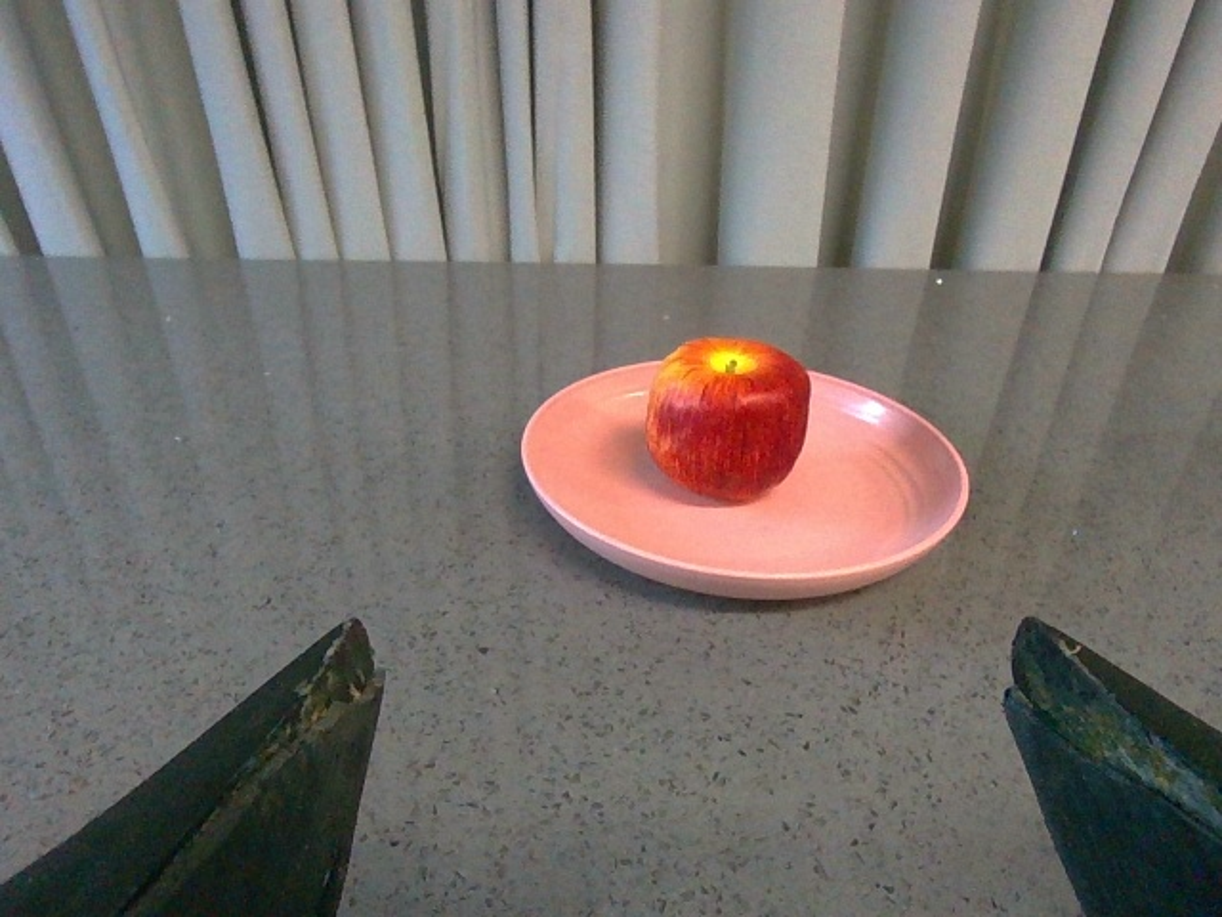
Would the apple go between two walls 13 centimetres apart? True or false?
=> True.
how far apart the plate seen at [869, 507] and the apple seen at [728, 417]
No need to be exact. Say it as you would aloud.
=> Nine centimetres.
